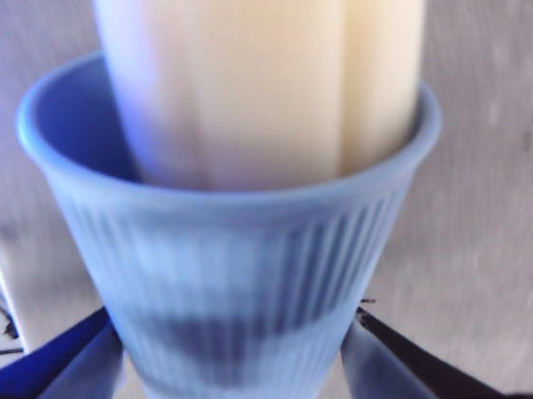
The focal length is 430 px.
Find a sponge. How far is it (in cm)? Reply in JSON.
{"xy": [255, 86], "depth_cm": 11.0}
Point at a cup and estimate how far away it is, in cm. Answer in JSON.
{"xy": [236, 277], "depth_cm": 7.0}
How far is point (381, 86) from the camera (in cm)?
12.1
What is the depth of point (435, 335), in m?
0.275
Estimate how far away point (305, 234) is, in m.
0.067
